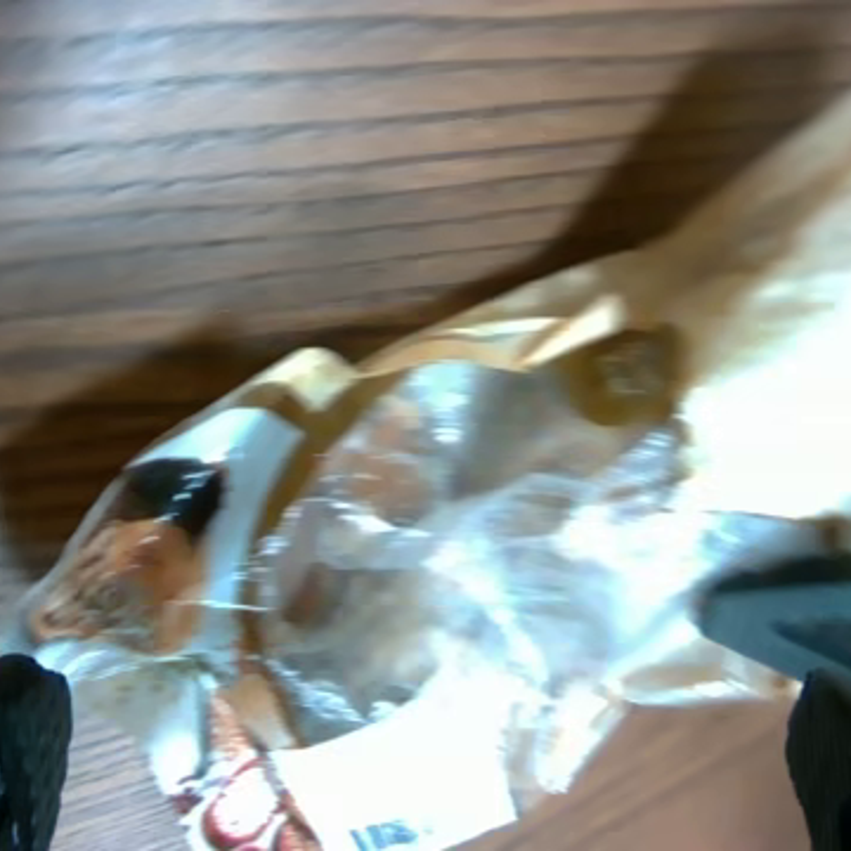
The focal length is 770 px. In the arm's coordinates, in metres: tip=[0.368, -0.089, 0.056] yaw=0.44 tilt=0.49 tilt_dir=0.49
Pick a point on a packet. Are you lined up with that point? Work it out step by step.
Packet: pixel (362, 601)
Where the gripper would land: (309, 547)
Gap right in the picture ≈ 0.008 m
Gap up in the picture ≈ -0.011 m
Picture right, in the arm's axes = (cos(yaw), sin(yaw)) = (cos(0.44), sin(0.44)) = (0.905, 0.426)
Picture up, in the arm's axes = (-sin(yaw), cos(yaw)) = (-0.426, 0.905)
Move = gap right × picture right + gap up × picture up = 0.008 × (0.905, 0.426) + (-0.011) × (-0.426, 0.905) = (0.012, -0.007) m
Target = tip + move = (0.368, -0.089) + (0.012, -0.007) = (0.380, -0.096) m
Length of the move = √(0.012² + (-0.007)²) = 0.014 m
Lined up (within 0.02 m)? 0.014 < 0.02, so yes
